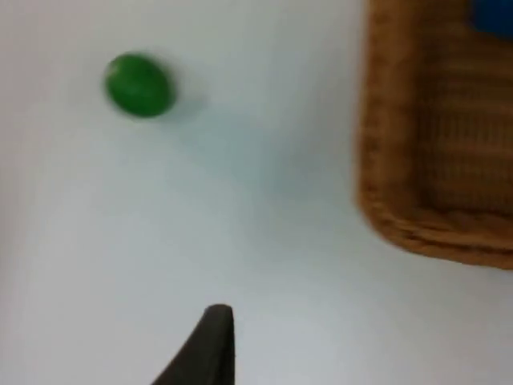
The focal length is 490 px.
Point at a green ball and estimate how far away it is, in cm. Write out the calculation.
Location: (138, 84)
Edges: (117, 105), (160, 67)
Size in pixels = √((160 - 117)² + (105 - 67)²) = 57 px
True size ≈ 3.9 cm
Depth = focal length × true size / size in pixels = 490 × 3.9 / 57 = 33.5 cm
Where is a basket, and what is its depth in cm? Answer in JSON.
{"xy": [435, 138], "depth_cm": 30.7}
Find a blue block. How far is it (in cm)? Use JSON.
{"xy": [486, 16], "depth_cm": 28.5}
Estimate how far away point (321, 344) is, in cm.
31.6
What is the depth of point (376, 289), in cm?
31.5
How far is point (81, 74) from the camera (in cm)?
35.4
